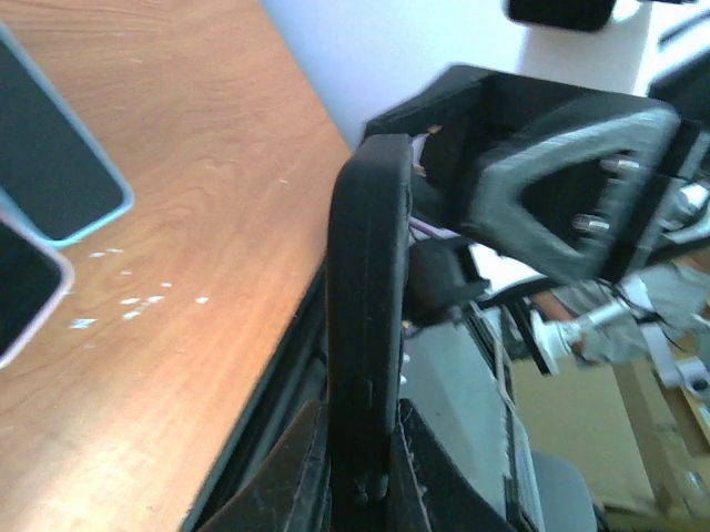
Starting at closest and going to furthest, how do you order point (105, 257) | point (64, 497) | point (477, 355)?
point (64, 497)
point (105, 257)
point (477, 355)

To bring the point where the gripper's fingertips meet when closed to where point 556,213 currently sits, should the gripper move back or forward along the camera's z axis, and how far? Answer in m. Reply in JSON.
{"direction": "forward", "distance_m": 0.057}

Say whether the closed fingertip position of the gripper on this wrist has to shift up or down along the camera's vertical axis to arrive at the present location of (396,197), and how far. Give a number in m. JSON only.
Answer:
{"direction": "up", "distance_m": 0.046}

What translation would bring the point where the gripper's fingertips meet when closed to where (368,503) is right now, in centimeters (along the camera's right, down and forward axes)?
(0.2, 0.9, -1.6)

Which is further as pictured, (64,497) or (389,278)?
(64,497)

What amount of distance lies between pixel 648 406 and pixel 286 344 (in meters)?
3.850

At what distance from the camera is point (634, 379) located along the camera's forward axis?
3426mm

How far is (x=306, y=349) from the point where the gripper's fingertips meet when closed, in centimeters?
32.8

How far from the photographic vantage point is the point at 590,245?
152mm

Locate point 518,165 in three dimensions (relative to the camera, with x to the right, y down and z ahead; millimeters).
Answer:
(44, -27, 114)

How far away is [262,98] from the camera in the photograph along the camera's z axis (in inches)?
20.34

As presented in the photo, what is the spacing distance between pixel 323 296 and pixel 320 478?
414mm

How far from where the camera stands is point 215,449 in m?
0.298

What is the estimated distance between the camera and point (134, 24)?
0.375 meters

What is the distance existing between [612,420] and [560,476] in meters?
2.414

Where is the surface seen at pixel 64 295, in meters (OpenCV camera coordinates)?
(-0.166, 0.016, 0.249)

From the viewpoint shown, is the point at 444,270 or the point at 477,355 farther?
the point at 477,355

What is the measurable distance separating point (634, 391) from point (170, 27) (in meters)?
4.013

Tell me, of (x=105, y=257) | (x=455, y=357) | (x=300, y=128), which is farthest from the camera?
(x=455, y=357)

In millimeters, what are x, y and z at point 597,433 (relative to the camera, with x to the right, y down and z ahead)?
(1822, 1234, 3182)

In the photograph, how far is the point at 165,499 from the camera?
0.258m

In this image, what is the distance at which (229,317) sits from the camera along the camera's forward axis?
35.2 cm

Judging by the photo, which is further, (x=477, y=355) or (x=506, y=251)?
(x=477, y=355)

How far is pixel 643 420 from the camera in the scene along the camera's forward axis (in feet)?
10.733

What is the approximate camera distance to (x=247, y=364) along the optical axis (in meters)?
0.351

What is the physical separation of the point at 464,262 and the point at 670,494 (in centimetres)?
364.5

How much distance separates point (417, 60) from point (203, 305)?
496 mm
